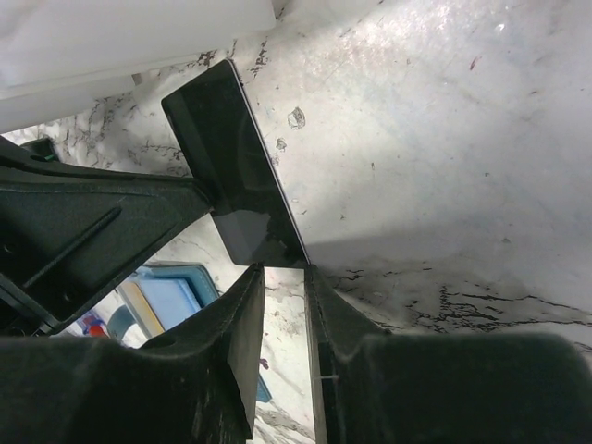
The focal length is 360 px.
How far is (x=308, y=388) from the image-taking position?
202mm

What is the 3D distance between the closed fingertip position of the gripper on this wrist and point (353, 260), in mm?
31

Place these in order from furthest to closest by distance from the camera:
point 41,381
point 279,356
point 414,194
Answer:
point 279,356 → point 414,194 → point 41,381

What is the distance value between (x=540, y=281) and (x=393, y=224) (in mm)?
43

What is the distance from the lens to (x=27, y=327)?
14.8 cm

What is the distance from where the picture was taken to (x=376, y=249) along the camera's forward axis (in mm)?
125

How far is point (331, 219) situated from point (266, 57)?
0.059 meters

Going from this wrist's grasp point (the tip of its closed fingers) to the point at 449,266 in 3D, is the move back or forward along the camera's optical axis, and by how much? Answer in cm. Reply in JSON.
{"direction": "back", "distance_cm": 3.9}

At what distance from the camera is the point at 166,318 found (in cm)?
26.0

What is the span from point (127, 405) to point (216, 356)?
0.031m

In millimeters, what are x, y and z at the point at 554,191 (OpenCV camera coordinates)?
(60, -8, 84)

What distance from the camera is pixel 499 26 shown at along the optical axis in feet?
0.251

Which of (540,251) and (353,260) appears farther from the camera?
(353,260)

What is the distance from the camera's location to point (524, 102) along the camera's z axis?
0.080 meters

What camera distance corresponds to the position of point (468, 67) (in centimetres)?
8.3

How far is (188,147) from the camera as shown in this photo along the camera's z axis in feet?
0.542

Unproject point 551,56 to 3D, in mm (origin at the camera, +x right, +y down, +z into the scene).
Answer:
(52, -34, 73)

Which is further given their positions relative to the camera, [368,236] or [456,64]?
[368,236]

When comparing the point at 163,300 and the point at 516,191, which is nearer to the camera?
the point at 516,191

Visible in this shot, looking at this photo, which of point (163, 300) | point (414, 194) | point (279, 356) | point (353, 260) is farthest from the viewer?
point (163, 300)

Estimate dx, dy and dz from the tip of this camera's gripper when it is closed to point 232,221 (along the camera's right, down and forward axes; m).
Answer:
(-0.025, -0.021, 0.021)

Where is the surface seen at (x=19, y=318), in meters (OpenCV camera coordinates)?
(-0.115, 0.039, 0.147)

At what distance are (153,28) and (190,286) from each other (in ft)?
0.563

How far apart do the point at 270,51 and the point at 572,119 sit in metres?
0.084

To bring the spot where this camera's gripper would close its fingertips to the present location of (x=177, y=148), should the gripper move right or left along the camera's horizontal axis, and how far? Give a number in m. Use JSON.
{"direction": "left", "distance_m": 0.052}

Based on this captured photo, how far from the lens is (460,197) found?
3.88 inches

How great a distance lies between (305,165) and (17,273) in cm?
12.2
